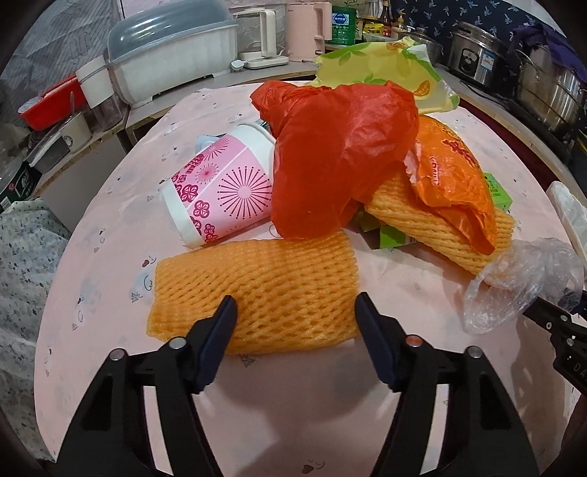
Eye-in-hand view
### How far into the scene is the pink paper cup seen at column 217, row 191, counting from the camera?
Roughly 133 mm.

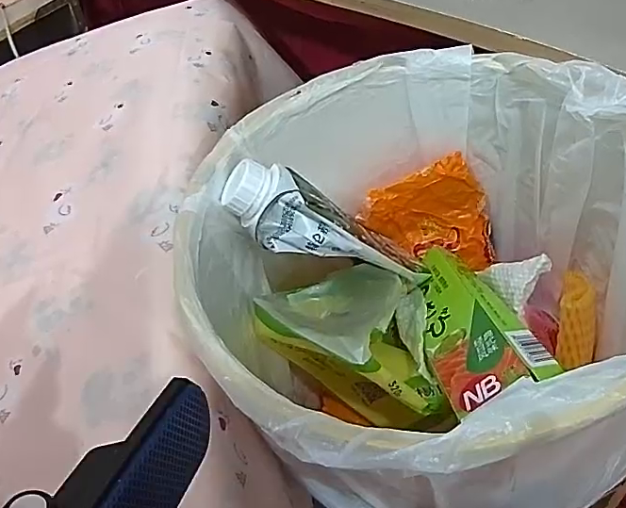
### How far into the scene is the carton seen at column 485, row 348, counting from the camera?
Roughly 275 mm.

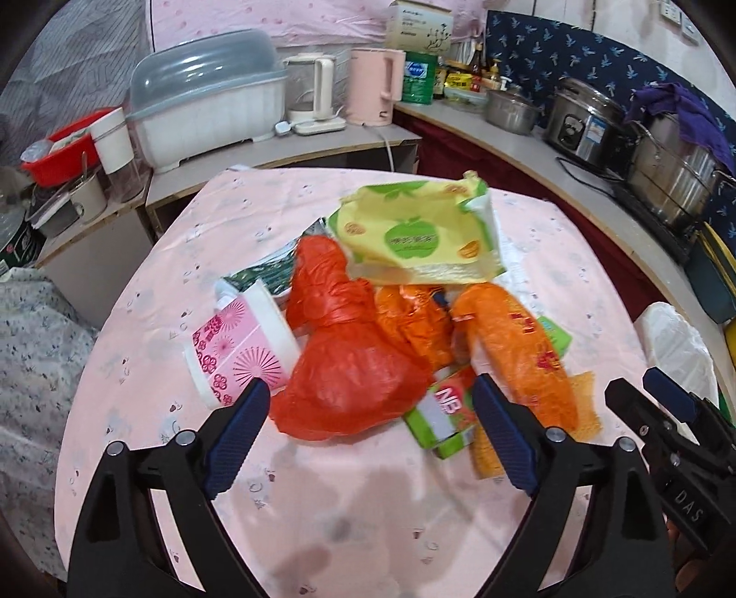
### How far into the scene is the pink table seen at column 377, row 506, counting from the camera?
Roughly 155 mm.

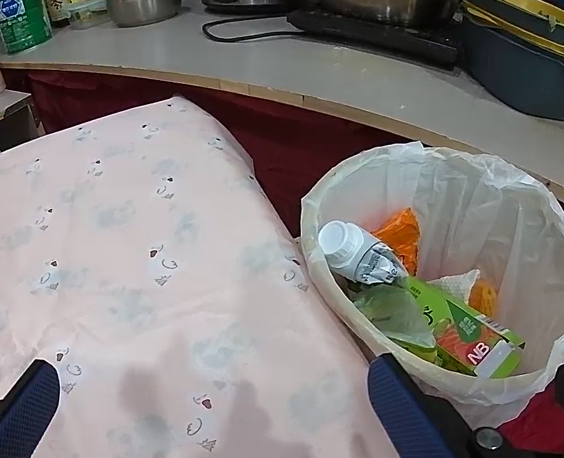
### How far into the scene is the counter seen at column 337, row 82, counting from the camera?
Roughly 451 mm.

